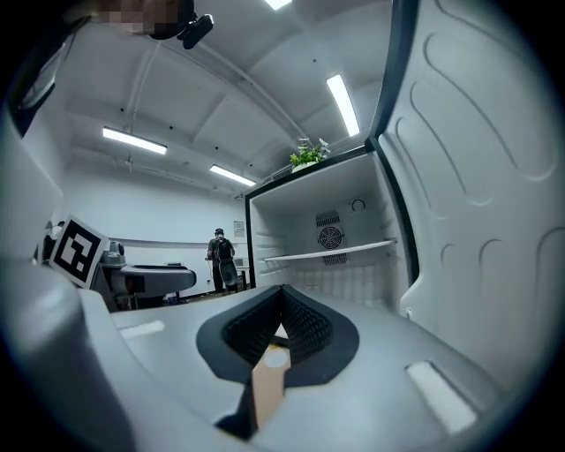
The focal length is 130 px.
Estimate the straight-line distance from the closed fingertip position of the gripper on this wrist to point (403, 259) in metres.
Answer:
0.248

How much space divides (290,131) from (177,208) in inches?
132.86

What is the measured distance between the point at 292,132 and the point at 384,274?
315.2cm

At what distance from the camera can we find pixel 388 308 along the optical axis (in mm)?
293

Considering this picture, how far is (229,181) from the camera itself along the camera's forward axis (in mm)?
3755

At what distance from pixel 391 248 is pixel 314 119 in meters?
3.079

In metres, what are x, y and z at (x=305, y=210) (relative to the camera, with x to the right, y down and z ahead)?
(0.088, -0.051, 0.529)

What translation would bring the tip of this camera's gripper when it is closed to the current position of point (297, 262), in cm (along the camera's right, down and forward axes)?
(6.8, 10.8, 42.5)

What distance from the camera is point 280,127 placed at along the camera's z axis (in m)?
2.249

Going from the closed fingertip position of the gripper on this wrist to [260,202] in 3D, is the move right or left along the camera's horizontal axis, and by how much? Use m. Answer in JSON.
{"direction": "left", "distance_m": 0.065}

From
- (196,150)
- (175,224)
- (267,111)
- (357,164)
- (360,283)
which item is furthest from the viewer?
(175,224)

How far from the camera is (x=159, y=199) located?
2.622 meters

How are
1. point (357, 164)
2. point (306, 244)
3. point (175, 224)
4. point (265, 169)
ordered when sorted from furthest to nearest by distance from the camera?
point (265, 169)
point (175, 224)
point (306, 244)
point (357, 164)

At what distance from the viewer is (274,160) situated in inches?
135.18

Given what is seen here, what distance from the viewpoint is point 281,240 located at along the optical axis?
0.509 meters

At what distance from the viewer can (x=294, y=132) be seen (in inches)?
103.75

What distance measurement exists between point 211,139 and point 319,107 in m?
2.302

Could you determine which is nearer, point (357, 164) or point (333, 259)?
point (357, 164)

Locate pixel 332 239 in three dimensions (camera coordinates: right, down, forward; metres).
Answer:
(0.176, 0.059, 0.458)

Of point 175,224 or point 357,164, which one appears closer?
point 357,164

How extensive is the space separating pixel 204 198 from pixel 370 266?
14.074 ft

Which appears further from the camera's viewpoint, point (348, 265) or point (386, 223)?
point (348, 265)

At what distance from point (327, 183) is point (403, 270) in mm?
277

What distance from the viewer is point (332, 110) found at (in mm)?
2143

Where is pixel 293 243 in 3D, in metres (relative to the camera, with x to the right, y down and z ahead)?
(0.043, 0.083, 0.547)

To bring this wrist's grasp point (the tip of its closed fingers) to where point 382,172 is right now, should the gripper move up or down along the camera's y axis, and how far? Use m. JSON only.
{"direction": "up", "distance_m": 0.158}

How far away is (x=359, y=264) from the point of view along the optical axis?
406 millimetres
